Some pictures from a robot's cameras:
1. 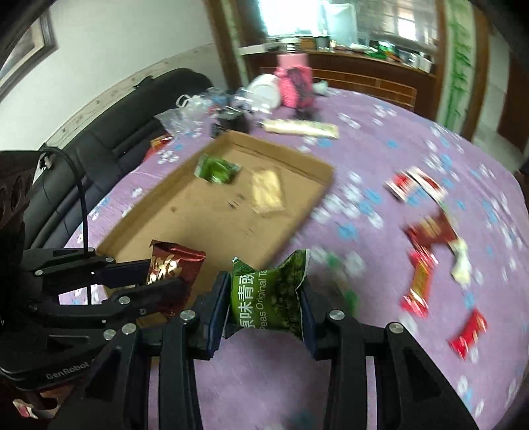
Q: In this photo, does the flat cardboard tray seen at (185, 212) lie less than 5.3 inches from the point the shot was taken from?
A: No
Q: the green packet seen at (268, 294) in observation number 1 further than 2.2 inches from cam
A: Yes
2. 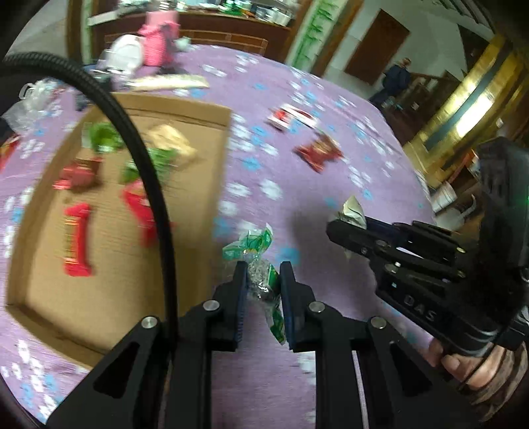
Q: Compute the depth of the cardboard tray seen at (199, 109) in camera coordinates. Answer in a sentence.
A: I'd estimate 8.9 inches.
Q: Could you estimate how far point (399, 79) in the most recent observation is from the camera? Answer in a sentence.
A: I'd estimate 73.4 inches.
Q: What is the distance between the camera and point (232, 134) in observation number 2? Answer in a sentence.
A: I'd say 10.4 inches.
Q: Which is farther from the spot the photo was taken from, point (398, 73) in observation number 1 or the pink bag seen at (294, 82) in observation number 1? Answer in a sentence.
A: I'd go with point (398, 73) in observation number 1.
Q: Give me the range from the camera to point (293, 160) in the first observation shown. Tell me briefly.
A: 10.7 inches or so.
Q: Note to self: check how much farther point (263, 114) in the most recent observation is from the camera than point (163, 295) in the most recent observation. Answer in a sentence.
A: I'd say 6.6 inches.
